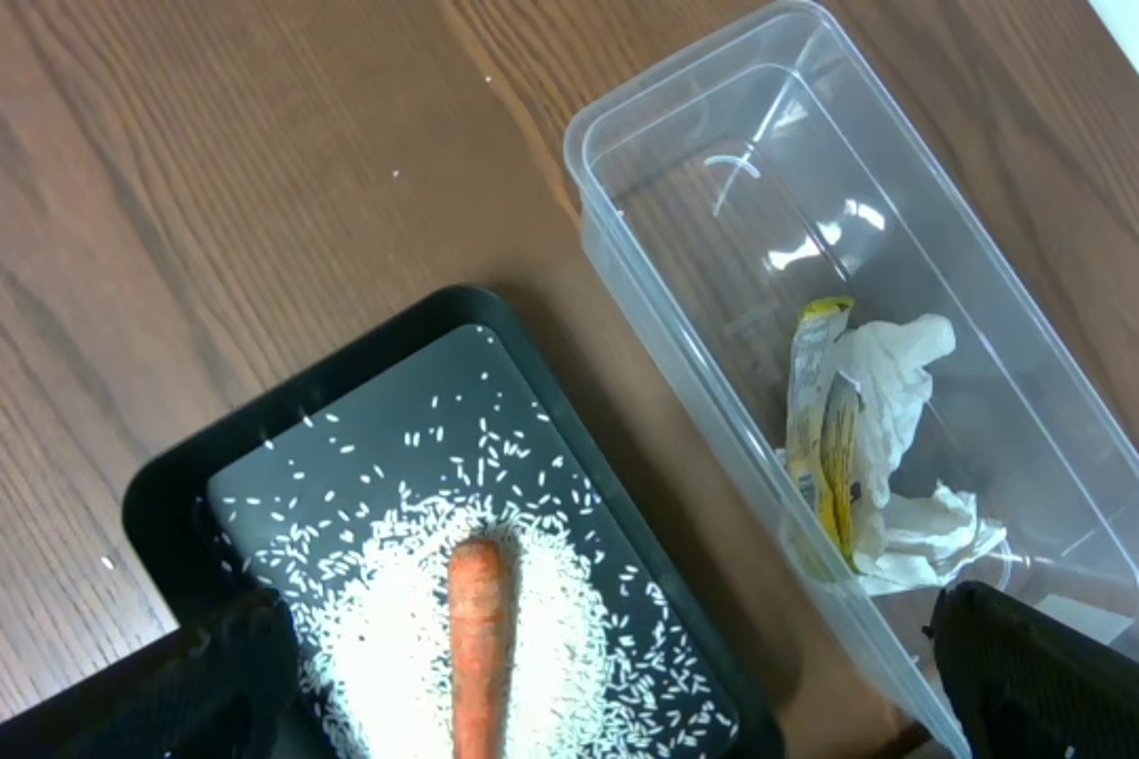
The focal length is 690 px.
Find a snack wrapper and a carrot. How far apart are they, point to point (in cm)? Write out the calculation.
Snack wrapper: pixel (827, 456), depth ≈ 29.8 cm
Carrot: pixel (477, 654), depth ≈ 31.3 cm
Offset in the image plane ≈ 18.1 cm
Depth offset = 31.3 - 29.8 = 1.5 cm
Distance = √(offset in the image plane² + depth offset²) = √(18.1² + 1.5²) = 18.2 cm
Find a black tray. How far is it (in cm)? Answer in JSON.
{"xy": [207, 496], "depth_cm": 32.5}
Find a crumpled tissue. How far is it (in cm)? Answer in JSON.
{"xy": [891, 422], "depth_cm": 31.5}
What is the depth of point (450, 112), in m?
0.36
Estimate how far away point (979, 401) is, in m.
0.33
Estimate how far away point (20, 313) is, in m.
0.33
